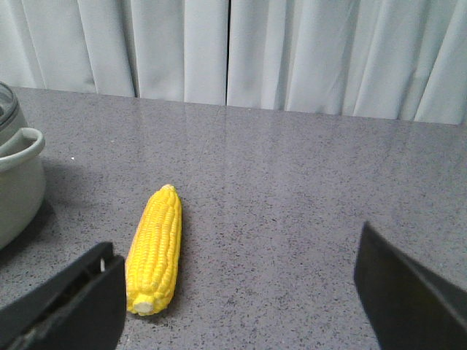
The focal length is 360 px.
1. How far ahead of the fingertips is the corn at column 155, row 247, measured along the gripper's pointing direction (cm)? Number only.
19.6
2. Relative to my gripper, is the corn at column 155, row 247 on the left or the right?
left
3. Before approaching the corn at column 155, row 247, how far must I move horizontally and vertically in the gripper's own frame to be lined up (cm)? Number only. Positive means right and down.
(-7.7, 12.2)
